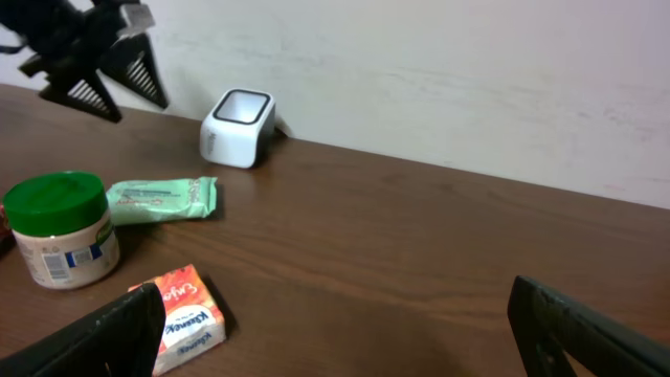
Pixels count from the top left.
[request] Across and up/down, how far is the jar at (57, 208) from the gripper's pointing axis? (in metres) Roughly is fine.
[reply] The in-plane displacement from the gripper axis to the jar at (57, 208) amounts to 0.21 m left and 0.05 m down.
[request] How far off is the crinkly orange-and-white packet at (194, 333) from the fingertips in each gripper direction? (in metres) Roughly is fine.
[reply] About 0.10 m left, 0.12 m down and 0.10 m forward.
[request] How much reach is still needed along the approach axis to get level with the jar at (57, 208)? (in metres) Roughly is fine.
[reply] Around 0.15 m to go.
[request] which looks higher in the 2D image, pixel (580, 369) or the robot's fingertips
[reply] The robot's fingertips are higher in the 2D image.
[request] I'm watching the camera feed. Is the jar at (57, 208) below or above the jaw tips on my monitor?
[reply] The jar at (57, 208) appears above the jaw tips in the picture.
